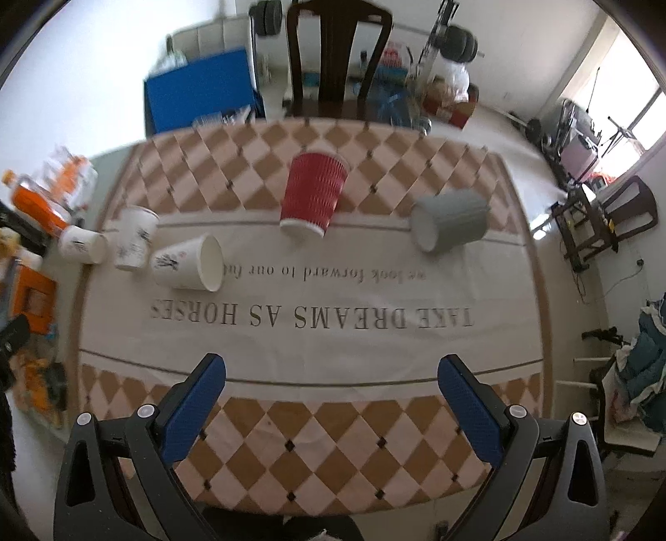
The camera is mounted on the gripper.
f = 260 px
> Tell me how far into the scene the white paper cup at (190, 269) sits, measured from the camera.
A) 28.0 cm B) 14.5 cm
A) 28.0 cm
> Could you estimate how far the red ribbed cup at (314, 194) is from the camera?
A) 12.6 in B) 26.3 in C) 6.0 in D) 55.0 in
A) 12.6 in
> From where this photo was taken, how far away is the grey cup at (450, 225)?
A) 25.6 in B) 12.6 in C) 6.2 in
B) 12.6 in
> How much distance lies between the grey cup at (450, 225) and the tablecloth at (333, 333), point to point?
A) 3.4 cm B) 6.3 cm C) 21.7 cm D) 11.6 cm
C) 21.7 cm
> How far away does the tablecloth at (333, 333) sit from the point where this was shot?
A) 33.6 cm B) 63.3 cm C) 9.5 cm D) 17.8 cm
A) 33.6 cm
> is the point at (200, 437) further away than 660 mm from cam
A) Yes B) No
B) No
